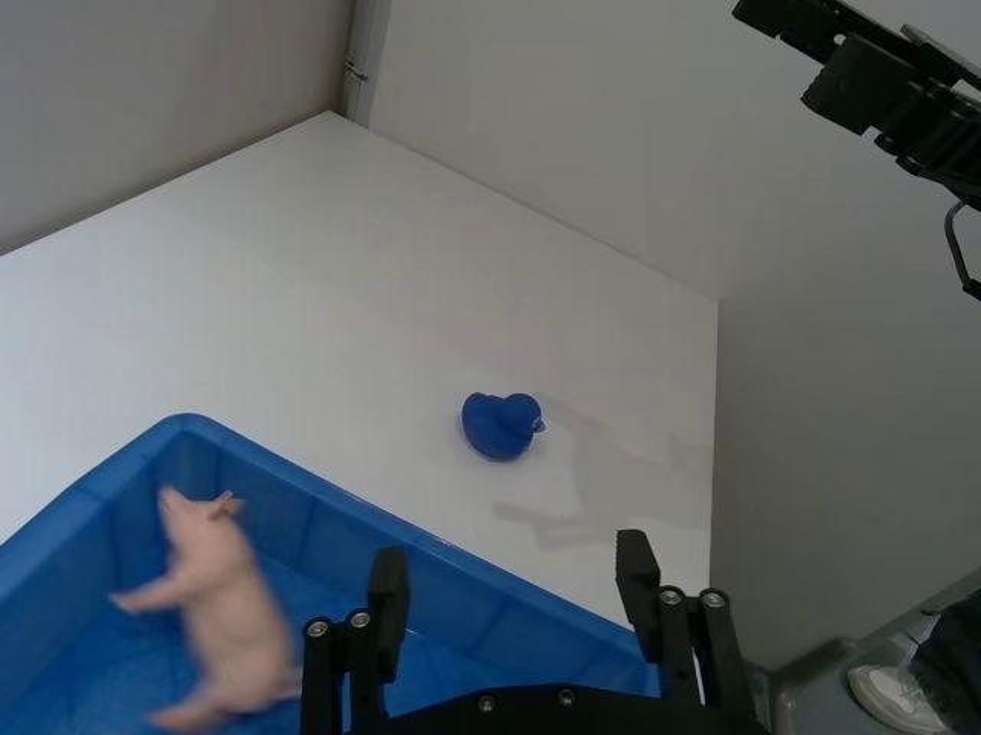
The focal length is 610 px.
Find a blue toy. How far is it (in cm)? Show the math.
Pixel: (501, 424)
Edges: (461, 426), (542, 428)
Span in pixels = √((542 − 461)² + (428 − 426)²) = 81 px
Physical span ≈ 5.2 cm
Distance = focal length × physical span / span in pixels = 610 × 5.2 / 81 = 39.2 cm
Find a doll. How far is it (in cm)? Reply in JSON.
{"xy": [219, 605], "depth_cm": 24.5}
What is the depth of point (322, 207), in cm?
53.7
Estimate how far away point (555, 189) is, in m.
0.65
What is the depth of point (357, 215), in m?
0.55
